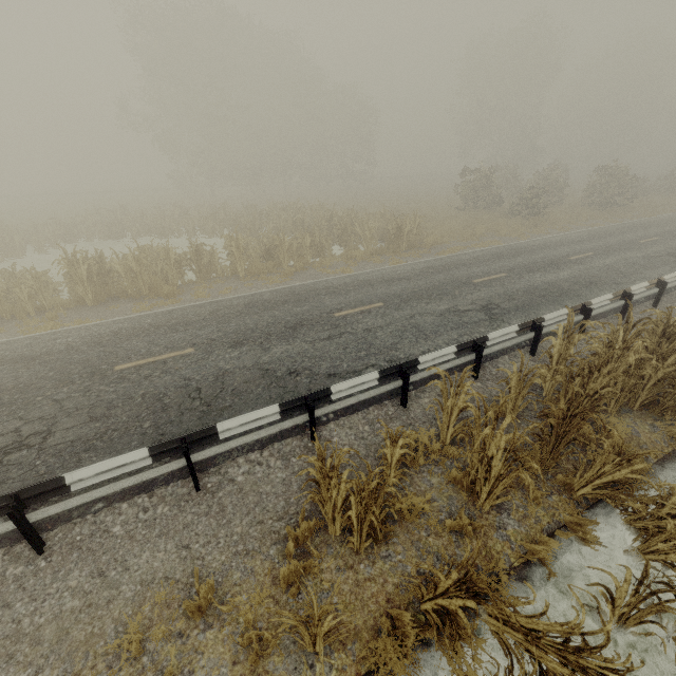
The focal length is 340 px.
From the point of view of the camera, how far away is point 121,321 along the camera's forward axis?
34.6 ft

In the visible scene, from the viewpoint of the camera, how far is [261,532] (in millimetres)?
4719

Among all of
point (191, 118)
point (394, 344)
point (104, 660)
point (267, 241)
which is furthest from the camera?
point (191, 118)

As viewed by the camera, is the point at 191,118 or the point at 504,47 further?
the point at 504,47

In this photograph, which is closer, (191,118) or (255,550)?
(255,550)

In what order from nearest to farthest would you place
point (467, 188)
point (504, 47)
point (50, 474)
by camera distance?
point (50, 474)
point (467, 188)
point (504, 47)

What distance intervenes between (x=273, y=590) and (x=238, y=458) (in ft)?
7.21

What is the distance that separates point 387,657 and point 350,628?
473 mm

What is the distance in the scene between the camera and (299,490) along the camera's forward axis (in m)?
5.30

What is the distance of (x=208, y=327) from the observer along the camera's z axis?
979 cm

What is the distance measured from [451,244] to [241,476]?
56.9 ft

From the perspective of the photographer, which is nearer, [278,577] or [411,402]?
[278,577]

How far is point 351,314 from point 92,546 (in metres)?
7.74

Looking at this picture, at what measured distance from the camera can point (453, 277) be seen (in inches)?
519

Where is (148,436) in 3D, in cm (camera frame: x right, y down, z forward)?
(-342, 178, 610)

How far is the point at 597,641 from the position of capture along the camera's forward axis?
4211 mm

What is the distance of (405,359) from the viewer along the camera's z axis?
8188mm

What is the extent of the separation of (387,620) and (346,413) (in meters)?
3.48

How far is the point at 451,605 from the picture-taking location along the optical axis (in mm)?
3285

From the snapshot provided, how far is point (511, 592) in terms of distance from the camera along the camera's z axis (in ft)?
14.2

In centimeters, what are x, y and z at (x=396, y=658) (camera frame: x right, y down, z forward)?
(58, 319, 337)
